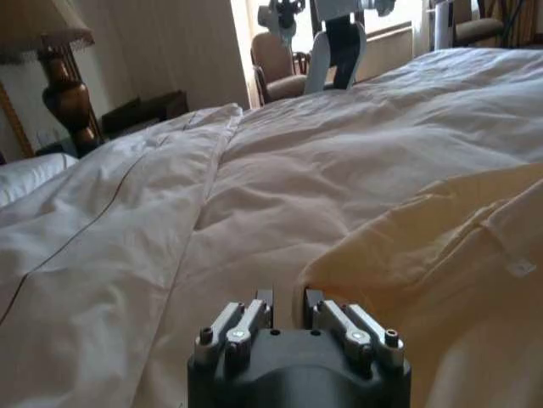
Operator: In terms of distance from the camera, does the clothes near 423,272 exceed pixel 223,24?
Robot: Nope.
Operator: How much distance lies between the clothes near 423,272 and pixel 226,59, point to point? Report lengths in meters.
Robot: About 2.927 m.
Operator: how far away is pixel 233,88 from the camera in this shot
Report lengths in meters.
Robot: About 2.921 m.
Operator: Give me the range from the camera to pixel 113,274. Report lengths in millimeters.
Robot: About 339 mm.
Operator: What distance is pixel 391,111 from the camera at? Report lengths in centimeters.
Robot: About 76.2 cm.
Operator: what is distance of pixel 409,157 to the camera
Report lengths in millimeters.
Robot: About 497 mm.
